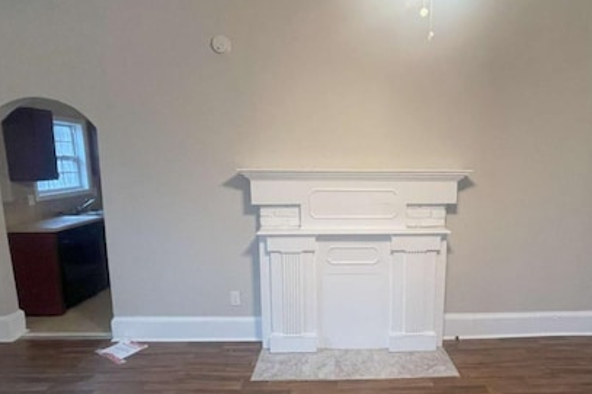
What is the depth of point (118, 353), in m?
3.164
